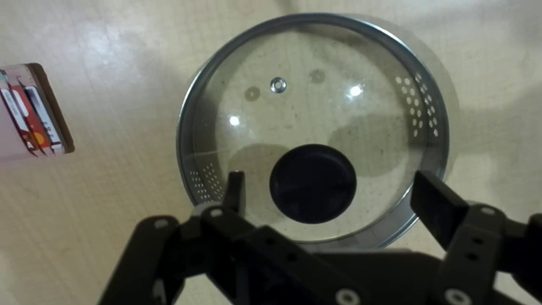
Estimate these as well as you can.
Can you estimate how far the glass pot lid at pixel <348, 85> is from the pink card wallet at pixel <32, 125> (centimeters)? Approximately 27 centimetres.
